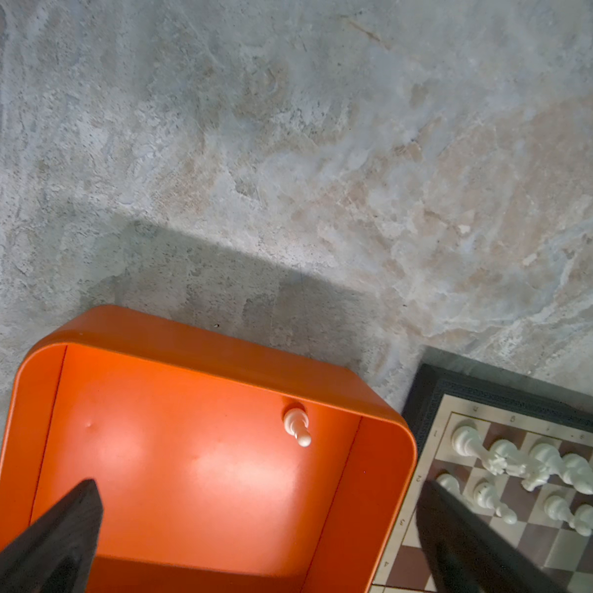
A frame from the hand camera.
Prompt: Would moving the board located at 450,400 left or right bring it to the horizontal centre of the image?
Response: left

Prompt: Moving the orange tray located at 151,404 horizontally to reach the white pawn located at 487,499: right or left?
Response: right

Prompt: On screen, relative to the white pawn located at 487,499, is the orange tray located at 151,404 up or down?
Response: up

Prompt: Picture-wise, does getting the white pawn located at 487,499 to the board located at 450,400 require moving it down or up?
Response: up

